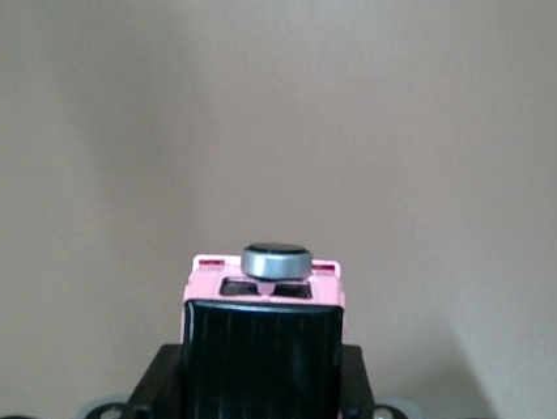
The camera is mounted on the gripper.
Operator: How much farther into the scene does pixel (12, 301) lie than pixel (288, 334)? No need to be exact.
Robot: About 8 inches further away.
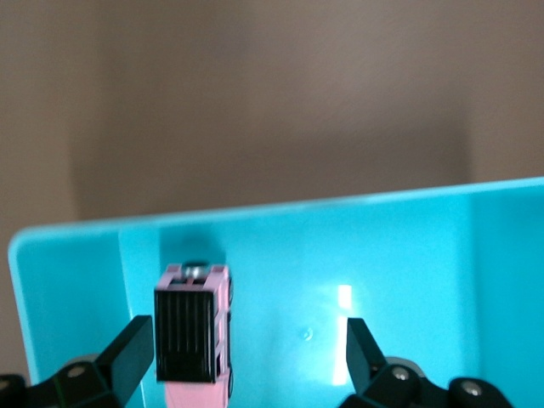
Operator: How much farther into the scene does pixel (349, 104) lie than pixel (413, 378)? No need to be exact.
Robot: About 6 inches further away.
